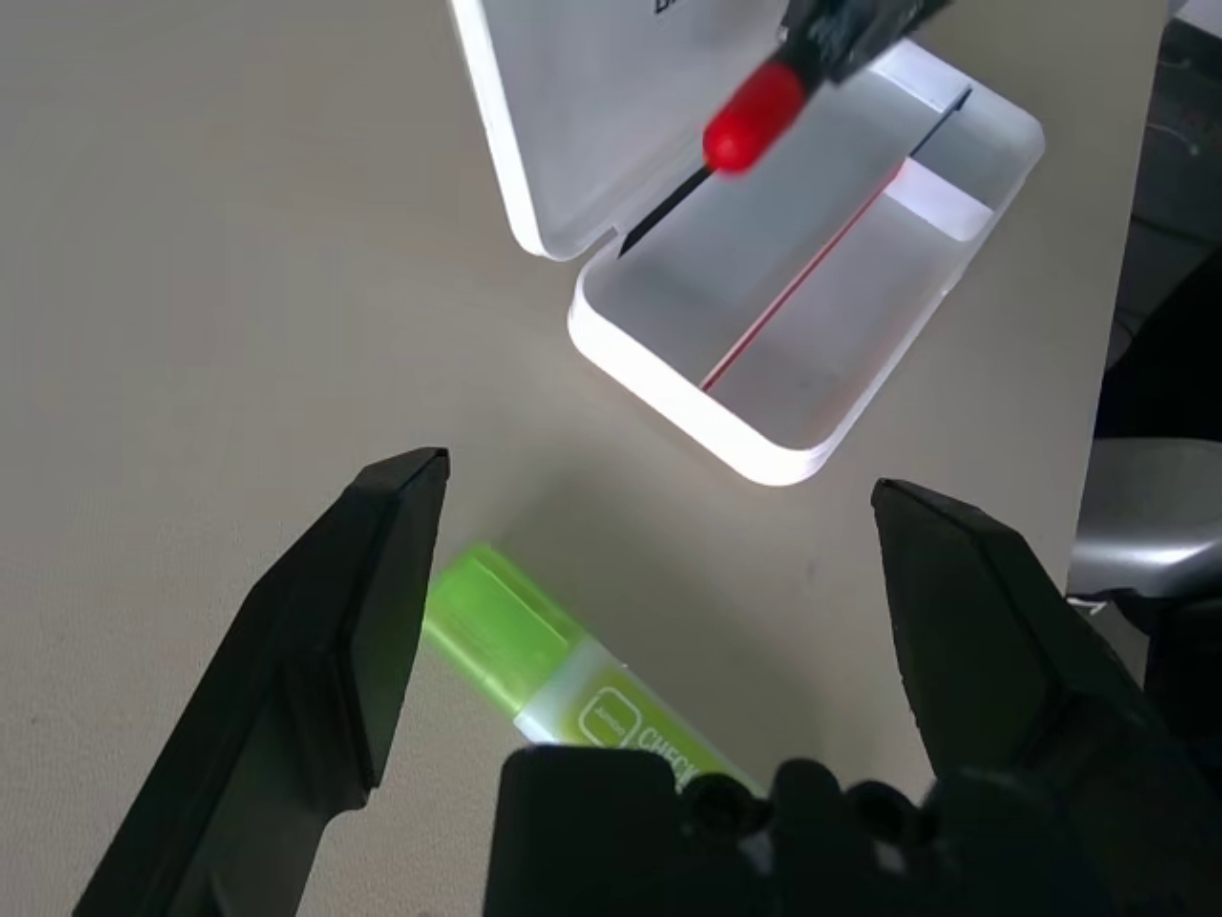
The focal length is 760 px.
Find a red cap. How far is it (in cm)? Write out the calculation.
Location: (770, 100)
Edge pixels: (709, 165), (795, 73)
Span in pixels = √((795 - 709)² + (165 - 73)²) = 126 px
Actual span ≈ 2.0 cm
Distance from the camera = focal length · actual span / span in pixels = 760 · 2.0 / 126 = 12.1 cm
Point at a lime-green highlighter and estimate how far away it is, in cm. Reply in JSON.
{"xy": [566, 692], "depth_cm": 16.3}
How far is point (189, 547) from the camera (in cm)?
17.6
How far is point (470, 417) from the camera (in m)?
0.204
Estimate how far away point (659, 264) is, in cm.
23.5
